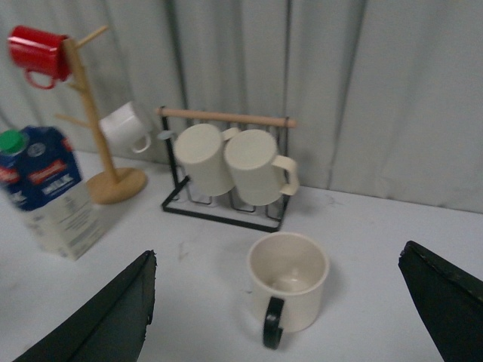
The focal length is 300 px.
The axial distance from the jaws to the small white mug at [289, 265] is 23.0 cm.
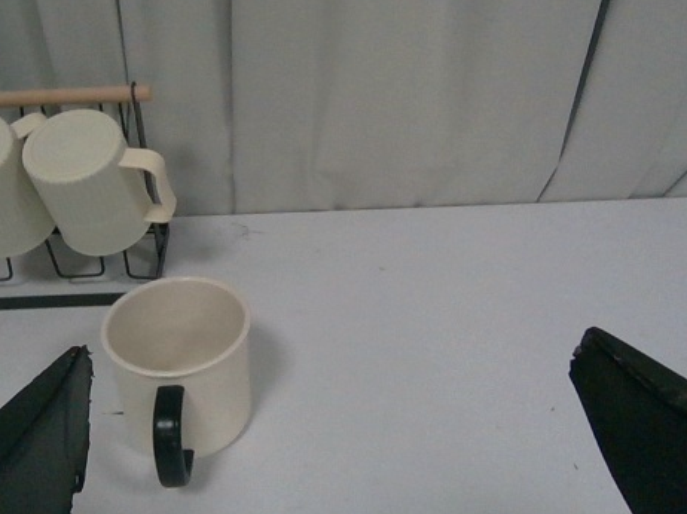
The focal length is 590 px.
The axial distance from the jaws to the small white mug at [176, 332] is 26.1 cm.
